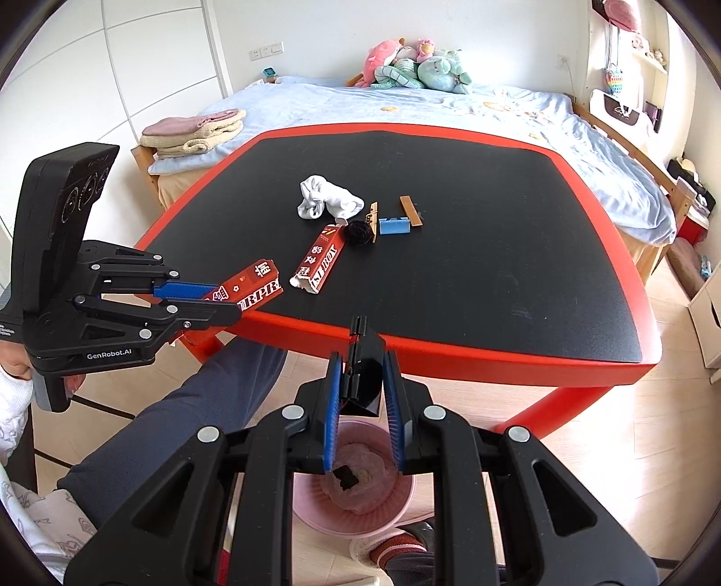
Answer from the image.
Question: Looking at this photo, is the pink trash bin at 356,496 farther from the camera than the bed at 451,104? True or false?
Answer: False

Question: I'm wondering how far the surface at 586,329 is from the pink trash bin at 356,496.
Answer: 20.6 inches

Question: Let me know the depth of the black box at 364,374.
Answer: 4.6 inches

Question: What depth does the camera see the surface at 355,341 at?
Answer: 5.0 inches

